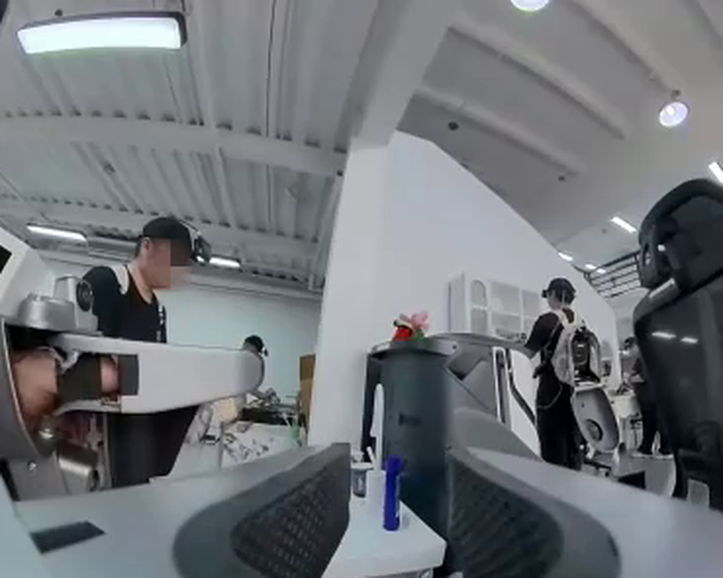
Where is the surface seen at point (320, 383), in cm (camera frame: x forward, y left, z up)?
(133.0, 19.5, -43.0)

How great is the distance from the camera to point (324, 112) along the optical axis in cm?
190.3

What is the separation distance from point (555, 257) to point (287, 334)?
3.782m

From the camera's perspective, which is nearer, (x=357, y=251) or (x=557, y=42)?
(x=357, y=251)

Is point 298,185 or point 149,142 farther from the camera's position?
point 298,185

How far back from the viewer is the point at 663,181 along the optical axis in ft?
11.424

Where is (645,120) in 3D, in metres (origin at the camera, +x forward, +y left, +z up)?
(3.545, -5.045, 3.225)

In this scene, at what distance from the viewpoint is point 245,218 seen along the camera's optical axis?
3366mm

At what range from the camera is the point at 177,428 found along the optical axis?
16.0cm

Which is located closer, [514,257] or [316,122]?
[316,122]

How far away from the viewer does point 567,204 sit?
557.3 cm

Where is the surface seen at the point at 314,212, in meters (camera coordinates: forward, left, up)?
(3.114, 0.506, 0.808)

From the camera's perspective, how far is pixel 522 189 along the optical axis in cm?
604.8

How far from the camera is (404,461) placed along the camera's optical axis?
0.985 metres

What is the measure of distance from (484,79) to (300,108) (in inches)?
154.37

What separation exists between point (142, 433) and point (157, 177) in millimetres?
3433

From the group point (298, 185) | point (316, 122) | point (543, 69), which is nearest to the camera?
point (316, 122)

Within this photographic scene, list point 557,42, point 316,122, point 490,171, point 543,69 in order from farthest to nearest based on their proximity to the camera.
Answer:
point 490,171
point 543,69
point 557,42
point 316,122

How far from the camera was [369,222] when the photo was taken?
1.634 meters

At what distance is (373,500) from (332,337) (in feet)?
2.667

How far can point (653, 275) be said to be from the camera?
1.252ft

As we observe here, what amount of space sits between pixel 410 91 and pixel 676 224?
1.455 meters

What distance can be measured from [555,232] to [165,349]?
7618 millimetres
